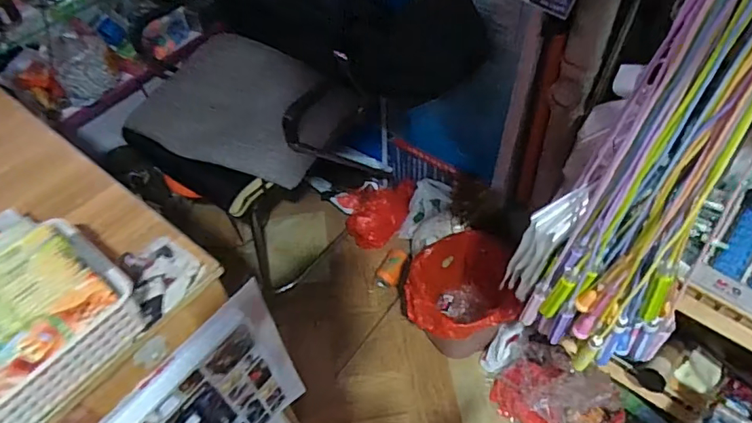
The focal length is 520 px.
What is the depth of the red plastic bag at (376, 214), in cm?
159.5
